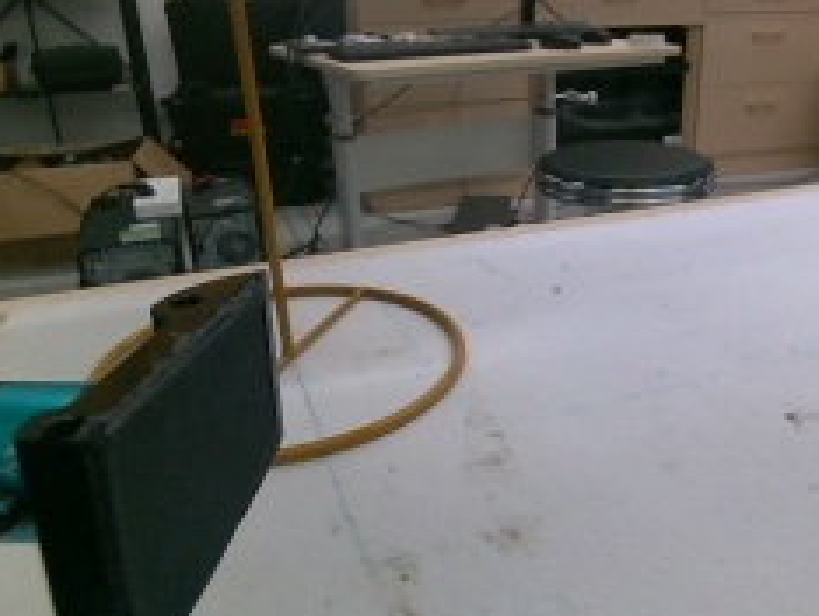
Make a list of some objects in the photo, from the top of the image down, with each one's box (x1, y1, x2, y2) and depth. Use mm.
1. black keyboard: [430, 21, 612, 42]; 1881 mm
2. black keyboard: [322, 35, 528, 60]; 1643 mm
3. white desk: [304, 38, 679, 248]; 1965 mm
4. black round stool: [536, 140, 718, 210]; 1281 mm

